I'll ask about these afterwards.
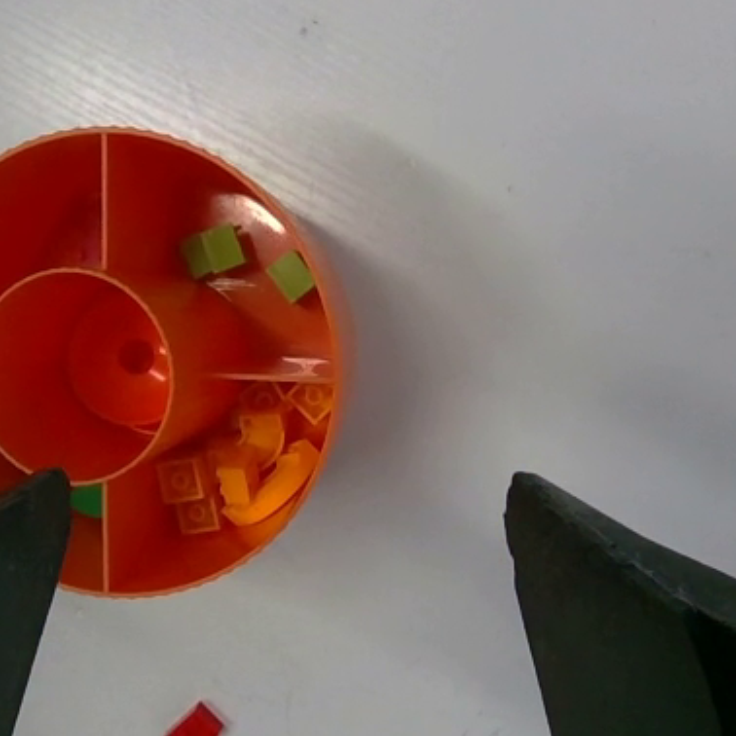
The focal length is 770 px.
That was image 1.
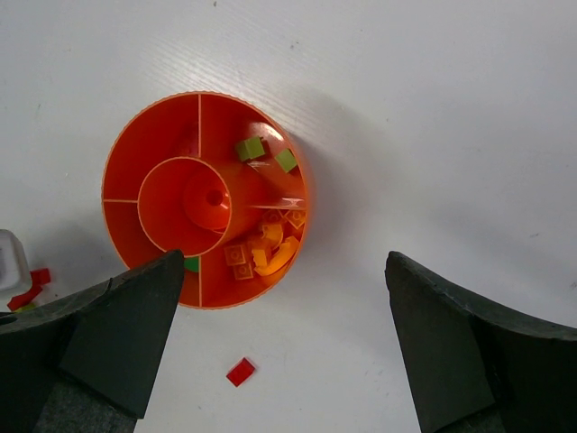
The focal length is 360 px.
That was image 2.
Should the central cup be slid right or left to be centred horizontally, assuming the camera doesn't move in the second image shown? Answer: right
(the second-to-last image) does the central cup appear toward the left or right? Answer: left
